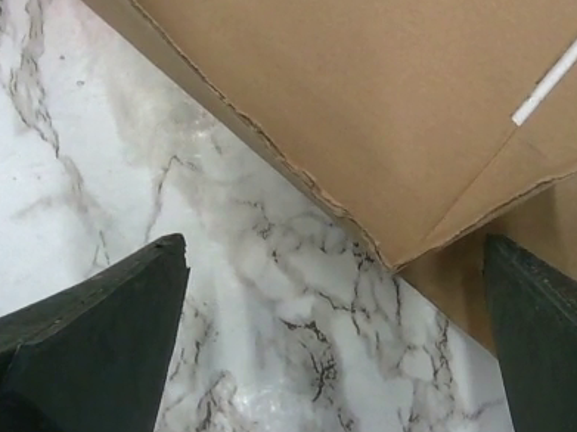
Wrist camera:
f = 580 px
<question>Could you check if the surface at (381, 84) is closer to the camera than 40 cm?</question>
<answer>Yes</answer>
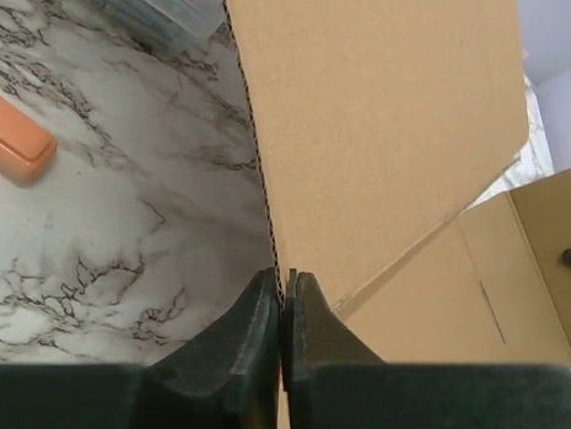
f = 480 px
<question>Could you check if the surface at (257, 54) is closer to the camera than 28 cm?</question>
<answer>Yes</answer>
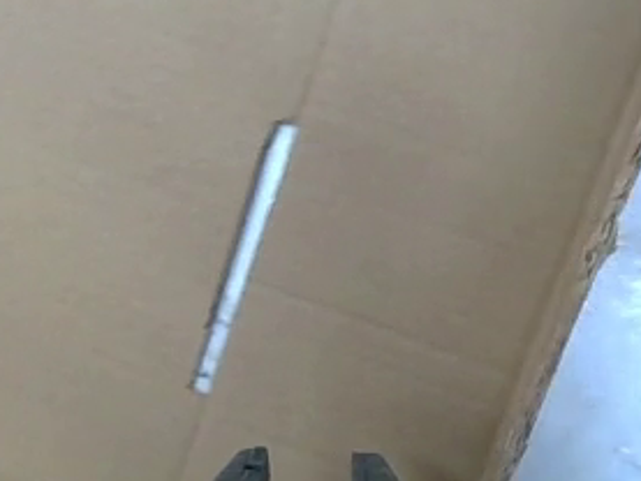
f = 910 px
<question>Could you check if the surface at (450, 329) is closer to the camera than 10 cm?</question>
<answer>No</answer>
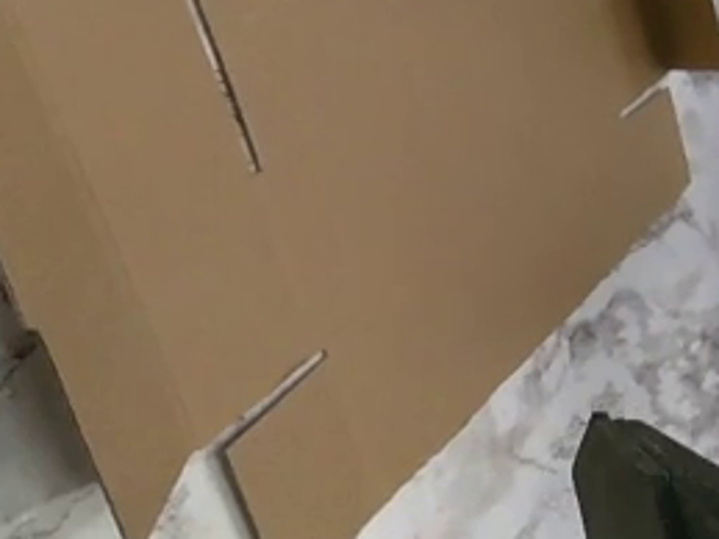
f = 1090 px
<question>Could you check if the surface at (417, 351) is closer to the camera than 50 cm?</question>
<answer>Yes</answer>
